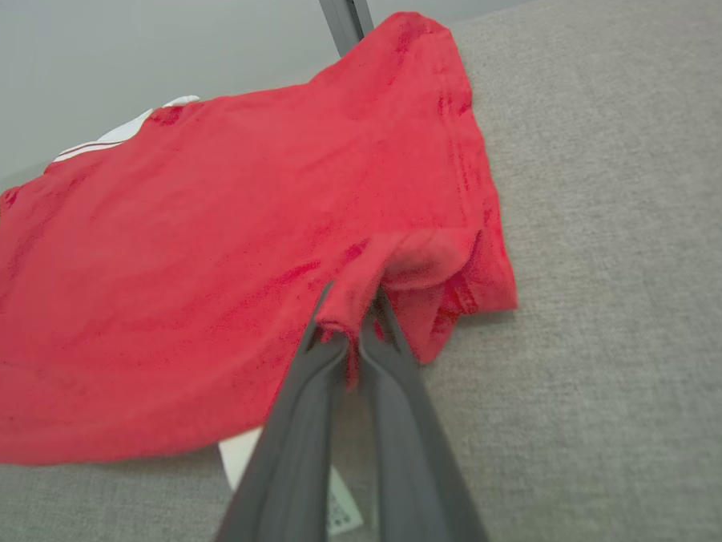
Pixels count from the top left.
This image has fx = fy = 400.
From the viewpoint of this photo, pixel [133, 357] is 17.5 centimetres away.
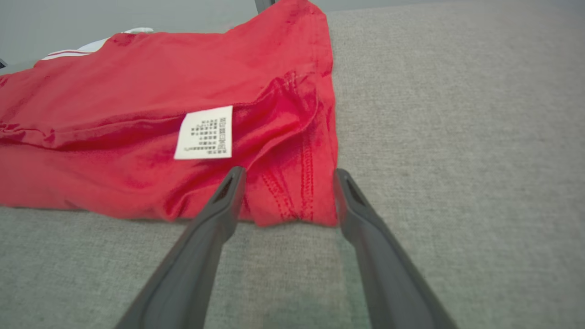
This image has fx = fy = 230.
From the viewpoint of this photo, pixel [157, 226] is 12.1 centimetres away.
